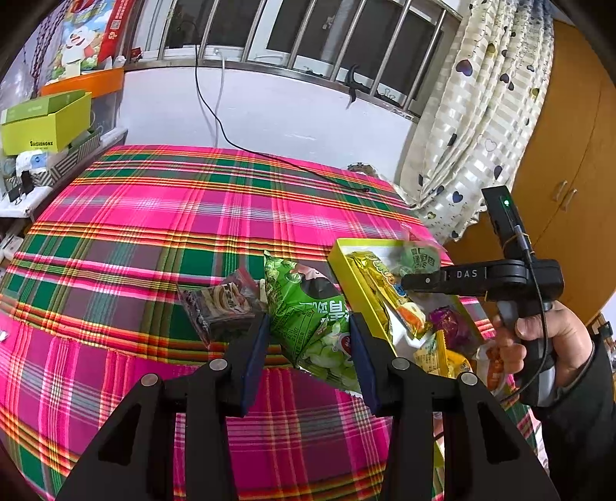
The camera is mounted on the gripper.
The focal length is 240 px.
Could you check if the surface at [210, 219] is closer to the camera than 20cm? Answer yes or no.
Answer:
No.
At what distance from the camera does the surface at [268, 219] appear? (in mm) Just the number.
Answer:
335
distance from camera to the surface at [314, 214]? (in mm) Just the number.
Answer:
382
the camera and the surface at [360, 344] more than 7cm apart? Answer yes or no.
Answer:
Yes.
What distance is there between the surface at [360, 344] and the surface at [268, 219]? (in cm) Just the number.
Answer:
26.8
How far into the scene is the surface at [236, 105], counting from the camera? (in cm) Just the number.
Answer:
59.0
